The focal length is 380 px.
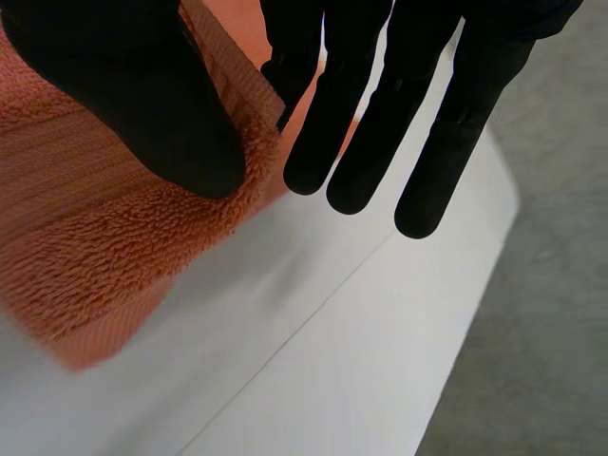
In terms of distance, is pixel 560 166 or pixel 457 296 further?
pixel 560 166

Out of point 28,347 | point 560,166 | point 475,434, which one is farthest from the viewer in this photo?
point 475,434

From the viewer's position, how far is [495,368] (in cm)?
67.1

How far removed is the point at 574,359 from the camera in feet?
1.897

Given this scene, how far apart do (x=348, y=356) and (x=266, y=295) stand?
0.232 ft

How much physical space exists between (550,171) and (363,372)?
0.480 meters

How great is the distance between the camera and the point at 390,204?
1.057 feet

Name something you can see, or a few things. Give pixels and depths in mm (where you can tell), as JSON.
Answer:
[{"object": "bare table", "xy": [313, 361], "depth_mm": 213}, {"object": "fluffy towel", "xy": [105, 238]}]

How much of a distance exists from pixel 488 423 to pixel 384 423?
0.622 m

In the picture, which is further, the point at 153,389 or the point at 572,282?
the point at 572,282

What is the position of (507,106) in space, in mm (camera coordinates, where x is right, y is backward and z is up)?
(310, -555, 177)

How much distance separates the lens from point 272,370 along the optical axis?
0.192 metres

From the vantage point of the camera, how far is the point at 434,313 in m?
0.319

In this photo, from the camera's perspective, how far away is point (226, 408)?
170 millimetres

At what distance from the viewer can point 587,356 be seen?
0.565 metres

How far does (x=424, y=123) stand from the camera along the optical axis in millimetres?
423

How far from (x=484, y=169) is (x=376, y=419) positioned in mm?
415

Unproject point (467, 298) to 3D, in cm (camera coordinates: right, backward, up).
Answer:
(16.6, -37.1, -7.4)
